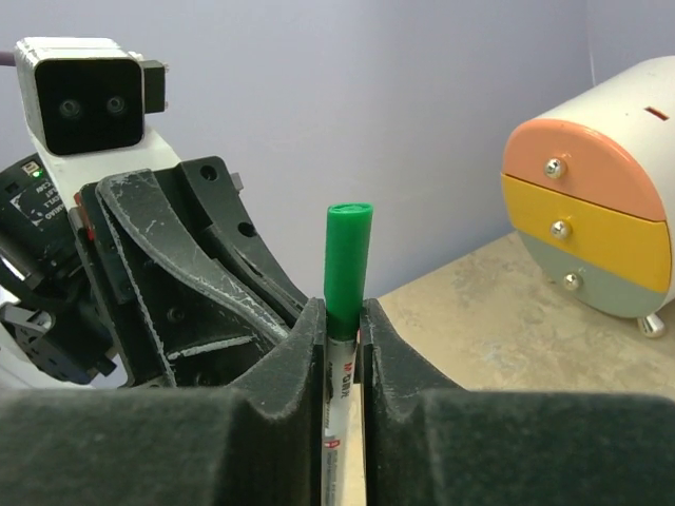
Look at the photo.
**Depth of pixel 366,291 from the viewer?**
31.5 in

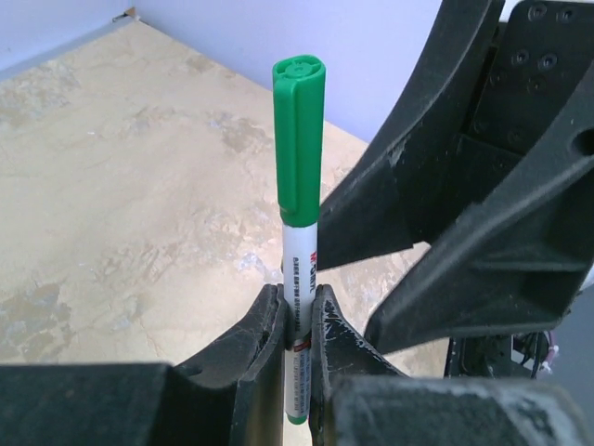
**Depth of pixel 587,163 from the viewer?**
3.9 in

